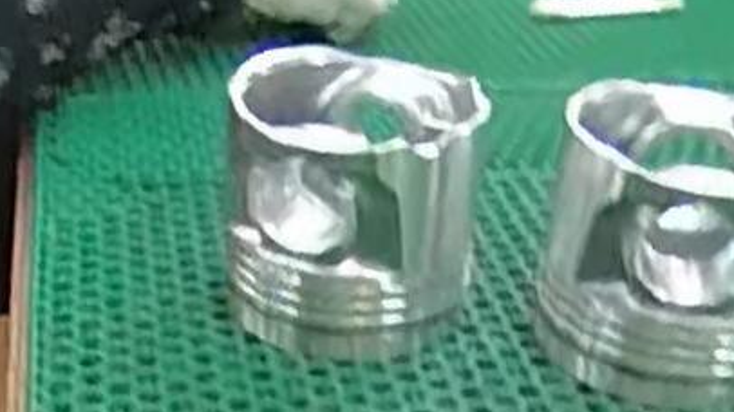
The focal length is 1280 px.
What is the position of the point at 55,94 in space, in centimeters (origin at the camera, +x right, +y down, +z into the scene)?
(-16.2, -5.8, 65.8)

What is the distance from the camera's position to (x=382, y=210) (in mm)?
454

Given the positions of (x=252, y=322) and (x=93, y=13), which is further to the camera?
(x=93, y=13)

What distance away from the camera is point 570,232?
0.470m

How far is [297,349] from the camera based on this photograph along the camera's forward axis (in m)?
0.478

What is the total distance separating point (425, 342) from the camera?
0.484m

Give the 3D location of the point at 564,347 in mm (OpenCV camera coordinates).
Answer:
(72, 53, 489)

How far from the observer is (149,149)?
610mm

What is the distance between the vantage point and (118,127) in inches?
24.87

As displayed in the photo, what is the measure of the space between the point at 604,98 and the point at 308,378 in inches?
5.90

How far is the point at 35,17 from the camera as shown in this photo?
2.037 ft

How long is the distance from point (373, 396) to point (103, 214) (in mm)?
173

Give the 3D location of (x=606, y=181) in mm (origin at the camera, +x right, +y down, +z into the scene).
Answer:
(81, -8, 455)

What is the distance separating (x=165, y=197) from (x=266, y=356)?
13.4cm

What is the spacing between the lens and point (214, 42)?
72.8 centimetres

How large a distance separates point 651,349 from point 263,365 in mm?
136

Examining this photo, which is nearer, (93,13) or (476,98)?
(476,98)

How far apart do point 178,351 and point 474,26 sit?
1.361 ft

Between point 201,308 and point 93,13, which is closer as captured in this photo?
point 201,308

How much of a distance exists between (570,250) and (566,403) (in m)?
0.054

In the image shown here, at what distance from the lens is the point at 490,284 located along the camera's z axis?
0.524 m
